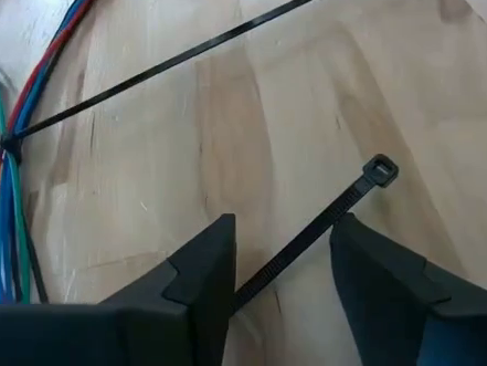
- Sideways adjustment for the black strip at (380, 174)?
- 29 mm to the right
